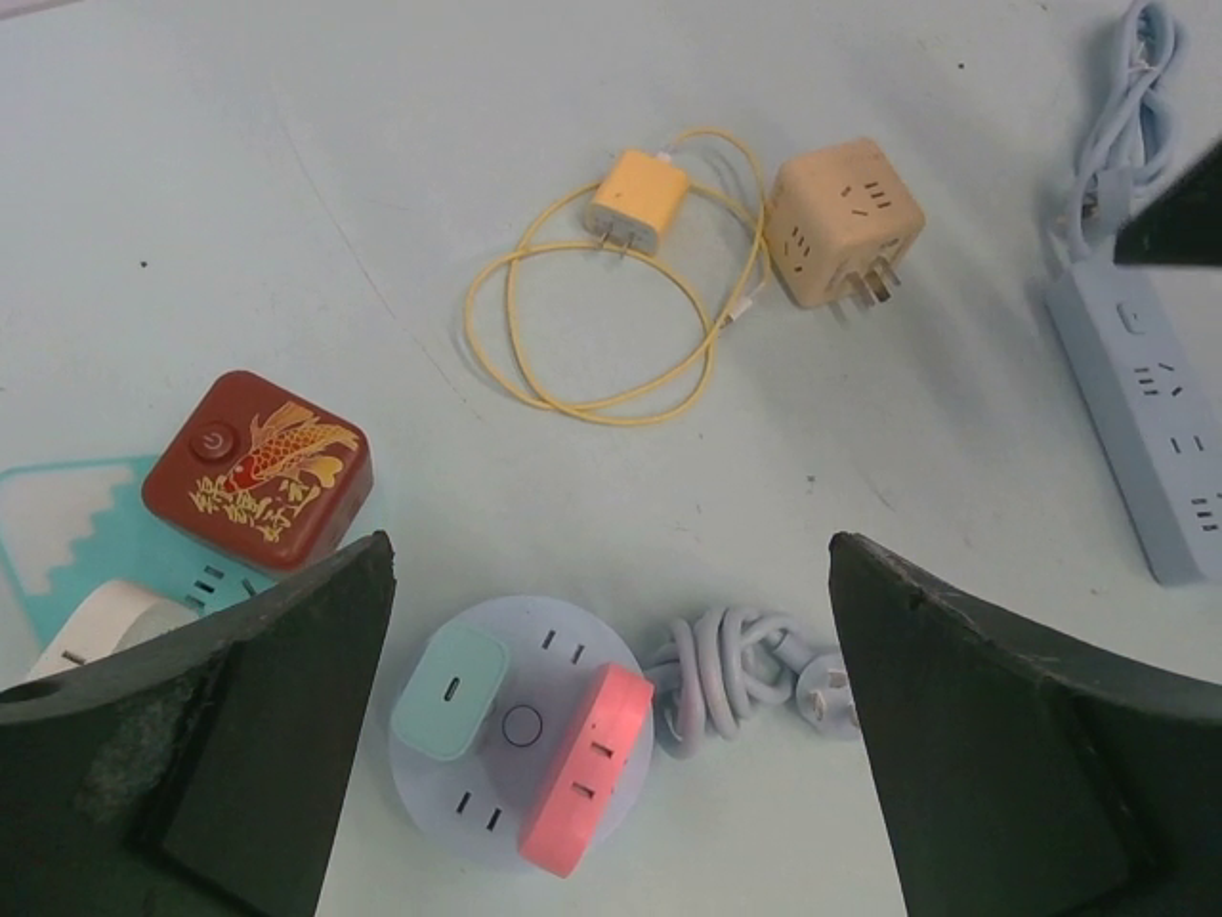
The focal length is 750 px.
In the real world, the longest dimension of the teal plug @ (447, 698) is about 4 centimeters.
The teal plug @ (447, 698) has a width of 3 centimeters.
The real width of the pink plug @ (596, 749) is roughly 2 centimeters.
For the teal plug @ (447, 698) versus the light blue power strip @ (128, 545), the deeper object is the light blue power strip.
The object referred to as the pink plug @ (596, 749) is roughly 6 centimeters long.
